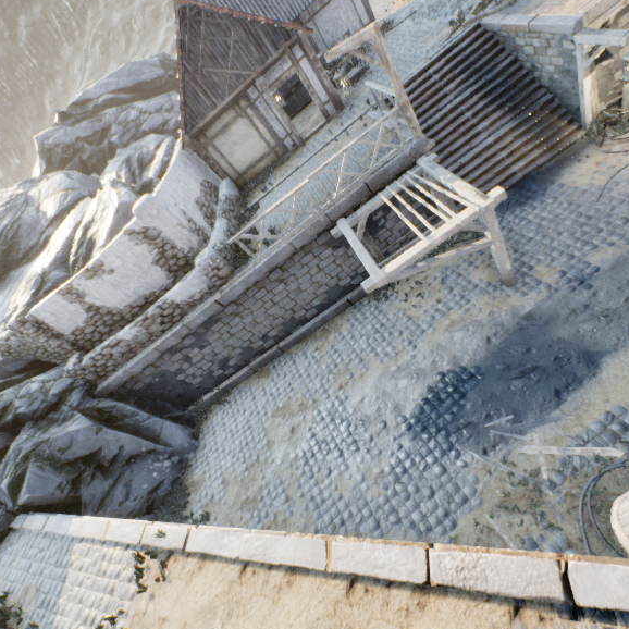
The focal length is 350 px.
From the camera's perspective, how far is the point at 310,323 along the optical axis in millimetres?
12700

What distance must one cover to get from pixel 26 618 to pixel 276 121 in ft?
54.8

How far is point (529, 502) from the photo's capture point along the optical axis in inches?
260

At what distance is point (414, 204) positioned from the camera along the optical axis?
11.0m

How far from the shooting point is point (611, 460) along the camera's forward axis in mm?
6083

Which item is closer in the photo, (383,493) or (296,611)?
(296,611)

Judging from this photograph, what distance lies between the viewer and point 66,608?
7574 millimetres

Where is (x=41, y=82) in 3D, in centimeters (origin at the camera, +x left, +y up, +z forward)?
(5536, 4729, 7289)

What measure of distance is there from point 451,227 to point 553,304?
3408 mm

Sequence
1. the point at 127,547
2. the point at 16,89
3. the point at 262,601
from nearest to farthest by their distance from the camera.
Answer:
the point at 262,601 → the point at 127,547 → the point at 16,89

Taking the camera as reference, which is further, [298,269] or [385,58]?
[298,269]

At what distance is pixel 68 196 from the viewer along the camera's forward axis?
68.6 feet

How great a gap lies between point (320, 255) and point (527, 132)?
7.88 m

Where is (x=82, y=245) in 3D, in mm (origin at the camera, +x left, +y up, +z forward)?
(10513, 3136, 16181)

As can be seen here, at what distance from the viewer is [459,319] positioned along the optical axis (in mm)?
9680

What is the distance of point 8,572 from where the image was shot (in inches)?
380

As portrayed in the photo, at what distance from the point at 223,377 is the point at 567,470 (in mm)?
10998

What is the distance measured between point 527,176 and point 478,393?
7.57 m

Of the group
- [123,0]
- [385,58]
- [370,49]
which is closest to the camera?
[385,58]

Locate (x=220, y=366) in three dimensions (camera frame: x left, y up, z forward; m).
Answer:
(3.55, -1.96, 13.34)

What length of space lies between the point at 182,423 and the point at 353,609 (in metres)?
10.7

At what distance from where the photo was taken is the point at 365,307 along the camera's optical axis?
476 inches

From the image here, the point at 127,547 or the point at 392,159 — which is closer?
the point at 127,547
